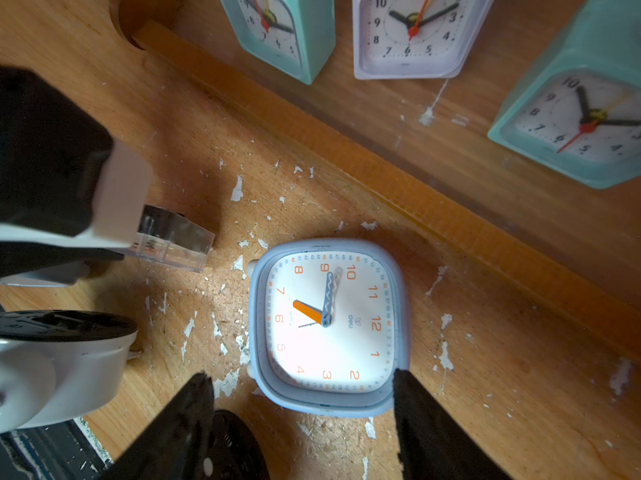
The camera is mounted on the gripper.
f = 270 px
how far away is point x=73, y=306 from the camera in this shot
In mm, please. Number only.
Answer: 225
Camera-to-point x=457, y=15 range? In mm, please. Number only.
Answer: 129
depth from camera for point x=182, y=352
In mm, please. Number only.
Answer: 207
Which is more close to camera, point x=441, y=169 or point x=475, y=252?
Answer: point x=475, y=252
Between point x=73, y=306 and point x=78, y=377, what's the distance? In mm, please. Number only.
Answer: 113
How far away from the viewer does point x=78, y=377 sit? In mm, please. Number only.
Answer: 148
